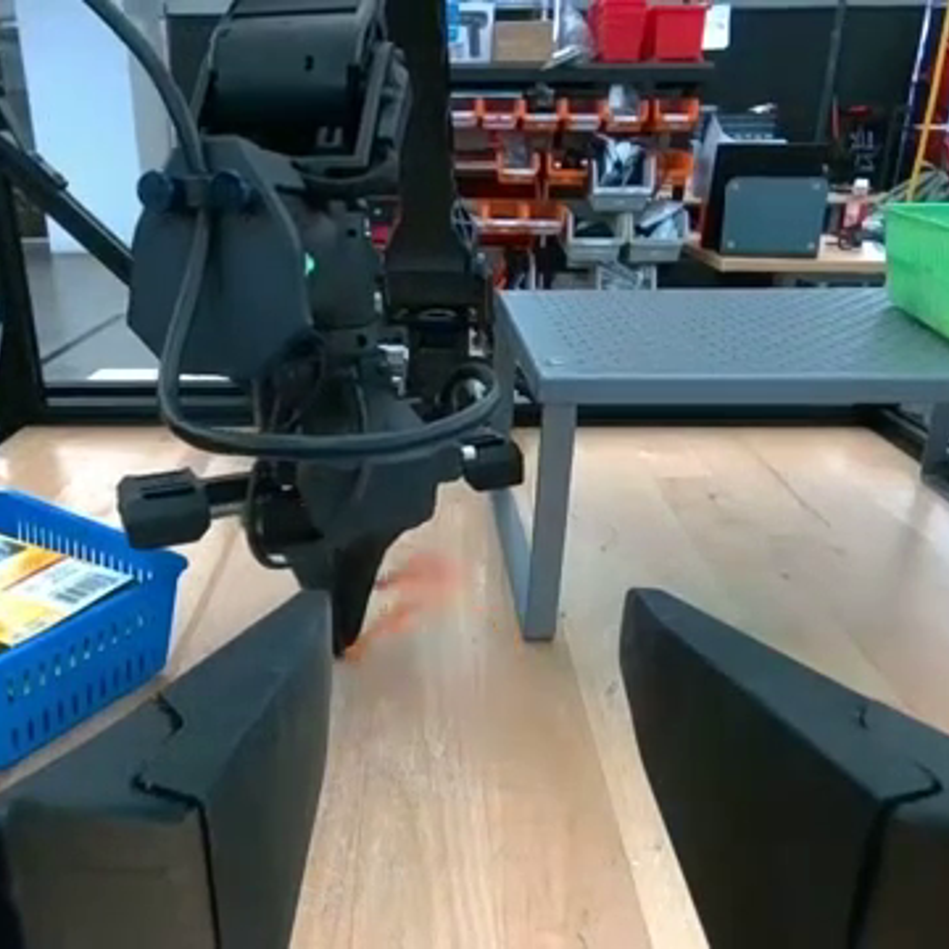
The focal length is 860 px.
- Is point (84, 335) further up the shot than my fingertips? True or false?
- True.
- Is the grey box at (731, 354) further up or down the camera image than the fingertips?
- In the camera image, the grey box at (731, 354) appears further up.
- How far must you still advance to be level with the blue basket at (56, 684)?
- 198 millimetres forward.
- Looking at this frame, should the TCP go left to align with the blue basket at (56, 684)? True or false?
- True.
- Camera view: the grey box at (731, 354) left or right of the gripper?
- right
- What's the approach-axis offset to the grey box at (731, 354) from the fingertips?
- 292 millimetres more.
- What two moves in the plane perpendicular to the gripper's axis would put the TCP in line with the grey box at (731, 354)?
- Aligning the claw with the grey box at (731, 354) in the tool frame takes 146 millimetres right and 29 millimetres down.
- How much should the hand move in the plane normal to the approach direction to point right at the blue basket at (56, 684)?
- The gripper should go 147 millimetres left and 144 millimetres down.
